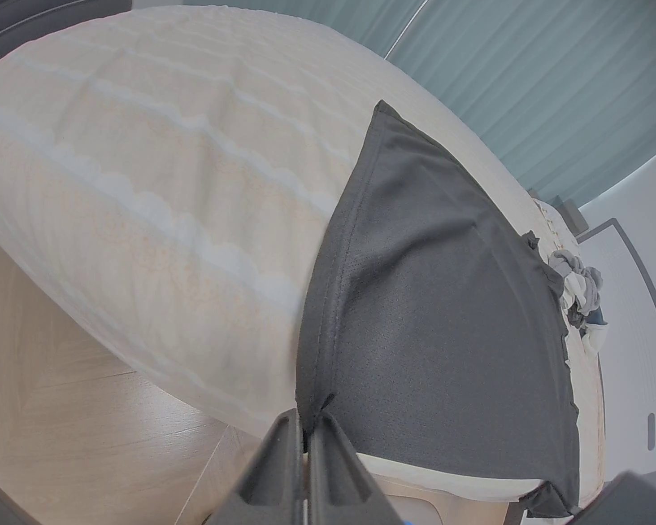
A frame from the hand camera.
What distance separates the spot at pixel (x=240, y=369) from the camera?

104 millimetres

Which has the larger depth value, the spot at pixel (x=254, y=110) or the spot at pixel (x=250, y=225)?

the spot at pixel (x=254, y=110)

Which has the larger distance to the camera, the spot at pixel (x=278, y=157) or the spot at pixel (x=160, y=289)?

the spot at pixel (x=278, y=157)

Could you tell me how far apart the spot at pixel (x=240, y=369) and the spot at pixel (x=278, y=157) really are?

146 millimetres

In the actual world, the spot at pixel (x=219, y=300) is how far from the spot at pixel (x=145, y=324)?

43 millimetres

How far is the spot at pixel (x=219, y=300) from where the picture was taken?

102 millimetres

